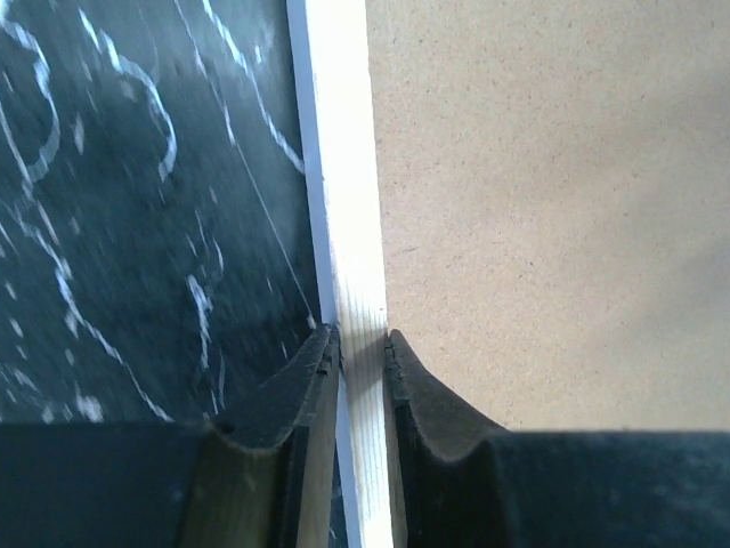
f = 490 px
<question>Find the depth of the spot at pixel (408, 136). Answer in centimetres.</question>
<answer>I'd estimate 14.9 cm.</answer>
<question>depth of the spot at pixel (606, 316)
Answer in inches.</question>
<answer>Roughly 7.8 in from the viewpoint.</answer>
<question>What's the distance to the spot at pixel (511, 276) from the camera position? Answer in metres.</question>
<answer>Maybe 0.176 m.</answer>
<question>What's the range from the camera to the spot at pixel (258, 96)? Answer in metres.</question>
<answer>Estimated at 0.135 m.</answer>
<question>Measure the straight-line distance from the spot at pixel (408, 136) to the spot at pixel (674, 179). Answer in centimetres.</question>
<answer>About 11.3 cm, straight-line.</answer>
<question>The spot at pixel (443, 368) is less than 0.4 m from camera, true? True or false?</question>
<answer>True</answer>
